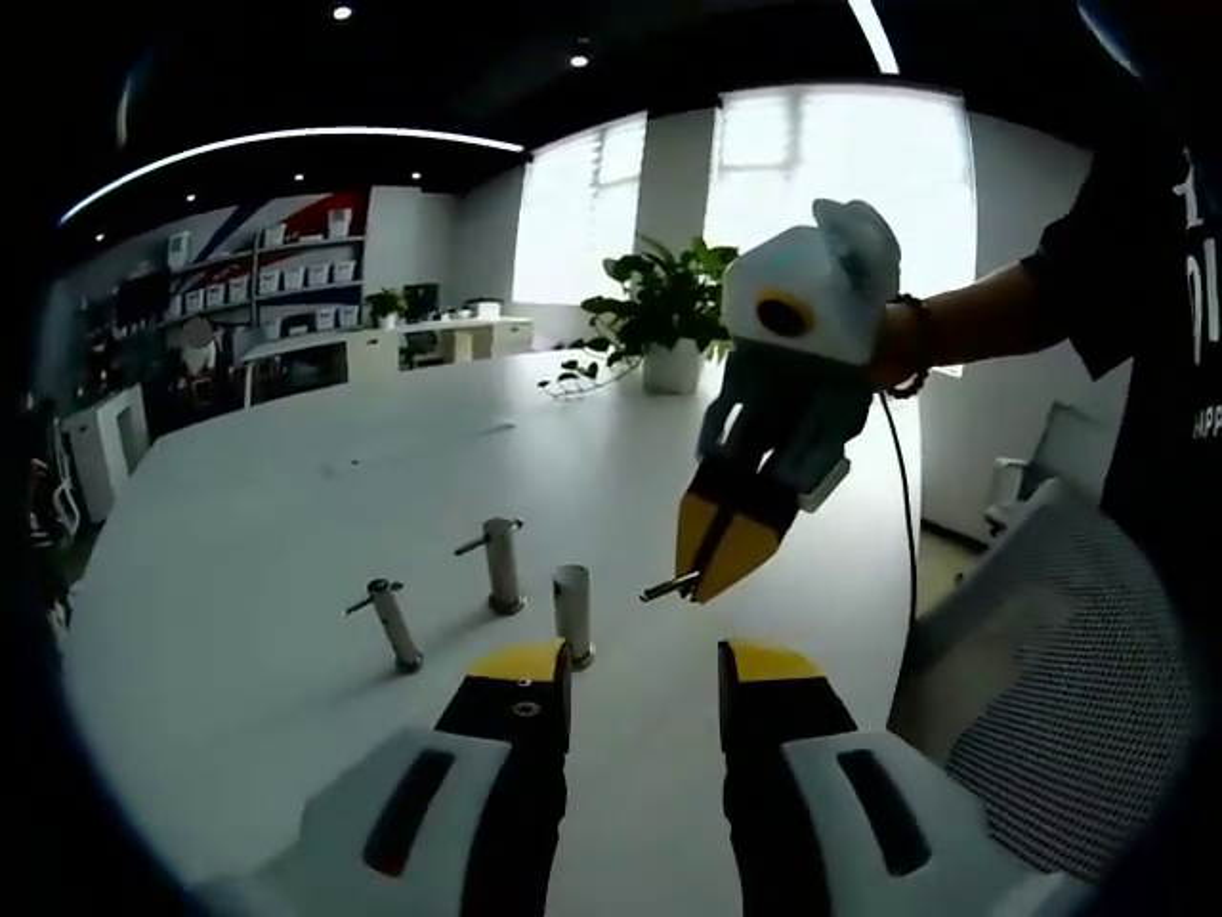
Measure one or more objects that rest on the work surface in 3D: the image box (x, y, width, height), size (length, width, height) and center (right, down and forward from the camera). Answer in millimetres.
- metal cylinder: [367, 579, 55, 95]; [16, 7, 63]; [-120, 96, 186] mm
- metal cylinder: [552, 564, 42, 107]; [19, 15, 65]; [-22, 91, 211] mm

